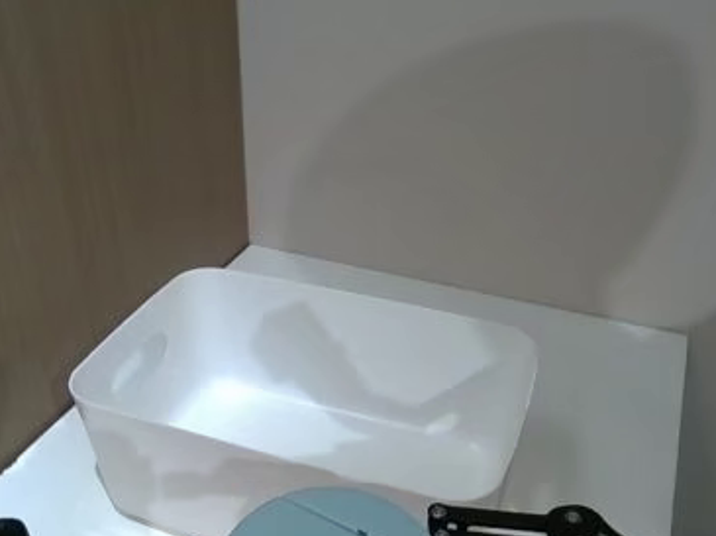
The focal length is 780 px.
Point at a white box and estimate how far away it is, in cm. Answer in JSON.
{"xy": [244, 387], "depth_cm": 70.6}
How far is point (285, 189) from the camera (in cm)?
89.2
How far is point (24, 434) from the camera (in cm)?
64.8
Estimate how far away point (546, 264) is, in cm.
79.9
